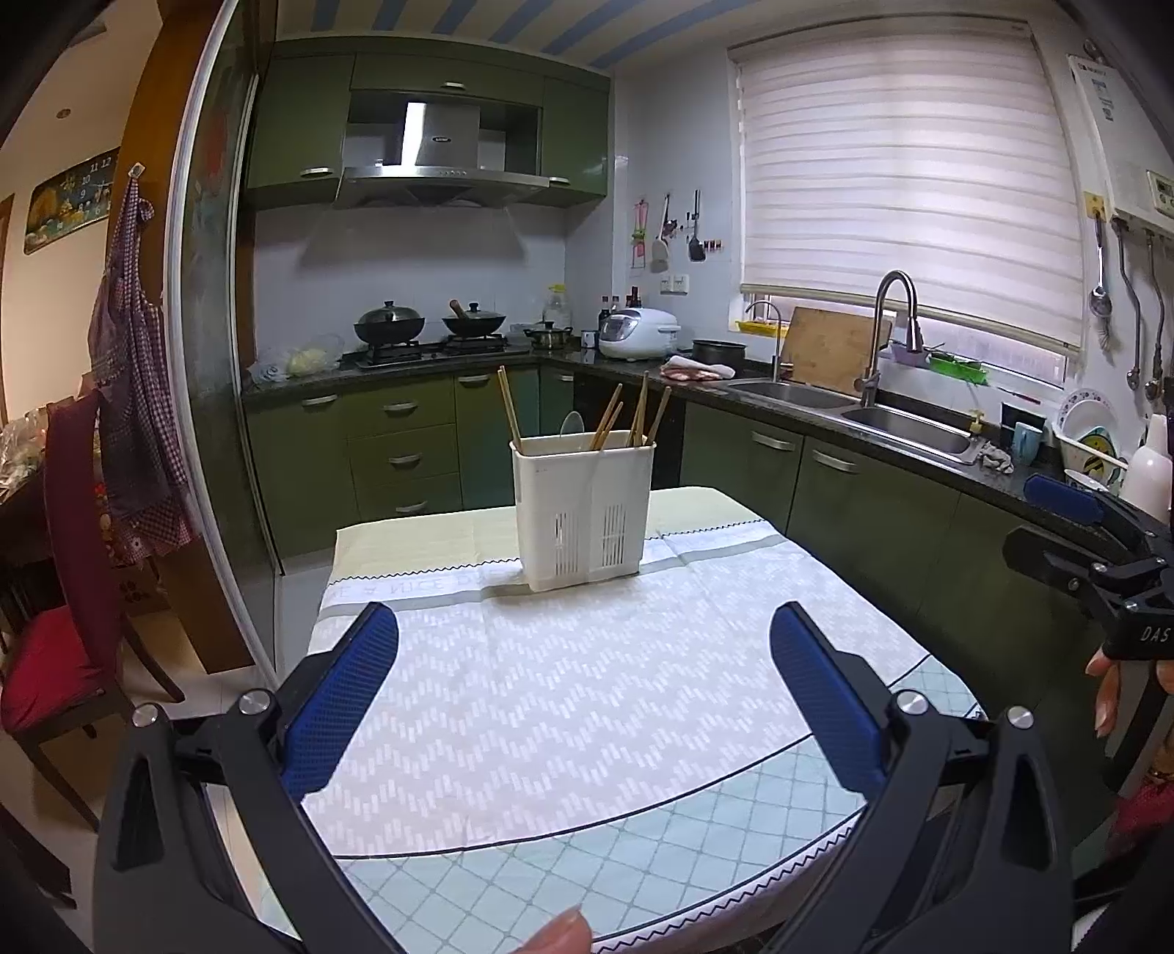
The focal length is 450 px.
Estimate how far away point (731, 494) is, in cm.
121.6
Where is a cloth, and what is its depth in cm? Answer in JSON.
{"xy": [679, 369], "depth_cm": 135.4}
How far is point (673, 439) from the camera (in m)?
1.37
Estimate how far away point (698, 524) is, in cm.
64.0
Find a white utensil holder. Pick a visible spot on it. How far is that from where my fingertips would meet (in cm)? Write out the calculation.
Where the fingertips would meet: pixel (582, 600), depth ≈ 13.1 cm
White utensil holder: pixel (580, 501), depth ≈ 45.6 cm
Forward = object depth − fingertip depth = 45.6 − 13.1 = 32.5 cm
Right of the fingertips ≈ -0.3 cm
Down from the fingertips ≈ -1.6 cm
Distance = √(forward² + right² + down²) = √(32.5² + (-0.3)² + (-1.6)²) = 32.5 cm
